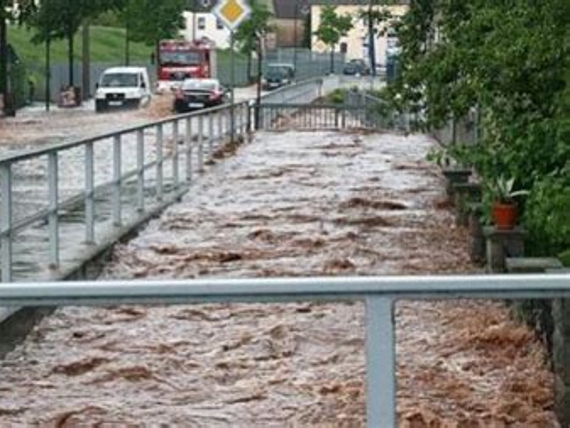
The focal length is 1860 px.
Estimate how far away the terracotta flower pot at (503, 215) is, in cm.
1345.3
